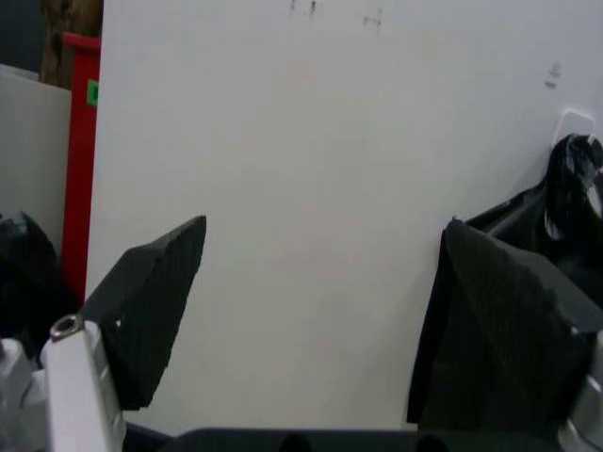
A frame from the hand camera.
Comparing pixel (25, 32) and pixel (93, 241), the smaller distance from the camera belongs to pixel (93, 241).
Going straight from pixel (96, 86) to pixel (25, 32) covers 48.5 centimetres.
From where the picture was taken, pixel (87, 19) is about 79.4 centimetres away.
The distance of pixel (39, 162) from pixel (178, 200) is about 43.8 centimetres.
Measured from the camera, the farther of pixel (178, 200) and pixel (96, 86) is pixel (96, 86).
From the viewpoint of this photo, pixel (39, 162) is 69.8 centimetres away.
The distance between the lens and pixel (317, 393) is 56.1 centimetres.
